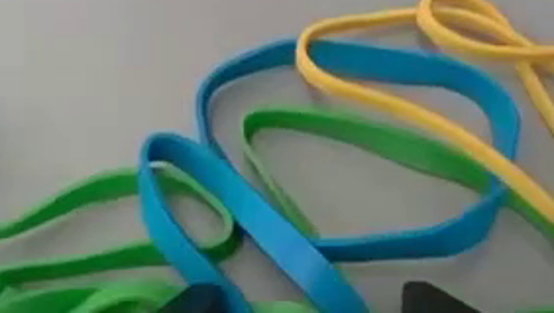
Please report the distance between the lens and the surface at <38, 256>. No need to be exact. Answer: I'd estimate 11 centimeters.
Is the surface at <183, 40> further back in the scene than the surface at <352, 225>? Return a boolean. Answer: True
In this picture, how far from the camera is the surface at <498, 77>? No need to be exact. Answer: That's 14 centimeters.
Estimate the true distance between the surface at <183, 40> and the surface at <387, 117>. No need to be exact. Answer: Approximately 5 centimeters.
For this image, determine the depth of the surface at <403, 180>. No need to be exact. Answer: The depth is 12 centimeters.
